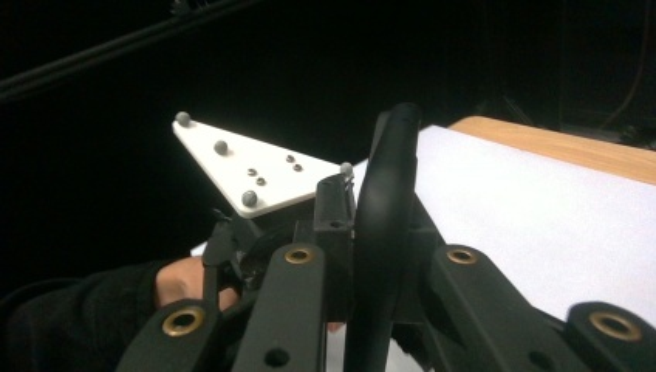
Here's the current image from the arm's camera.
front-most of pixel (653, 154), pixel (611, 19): Pixel (653, 154)
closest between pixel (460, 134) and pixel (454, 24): Pixel (460, 134)
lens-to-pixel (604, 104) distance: 130 centimeters
